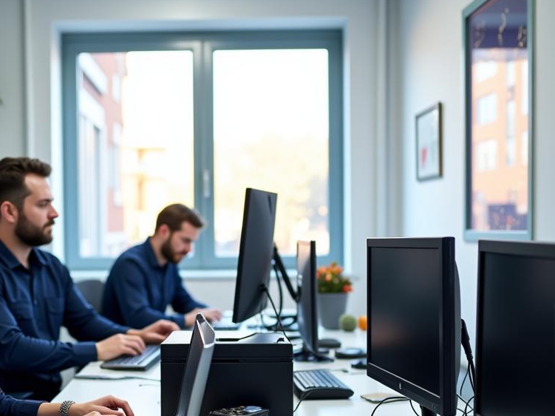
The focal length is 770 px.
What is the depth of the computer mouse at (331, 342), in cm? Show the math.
Edge pixels: (318, 342), (341, 344)
Real size ≈ 9.1 cm
Apparent size = √((341 - 318)² + (344 - 342)²) = 23 px
Depth = focal length × real size / apparent size = 770 × 9.1 / 23 = 304.7 cm
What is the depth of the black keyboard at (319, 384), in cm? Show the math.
Edge pixels: (294, 392), (353, 391)
Real size ≈ 16.4 cm
Apparent size = √((353 - 294)² + (392 - 391)²) = 59 px
Depth = focal length × real size / apparent size = 770 × 16.4 / 59 = 214.0 cm
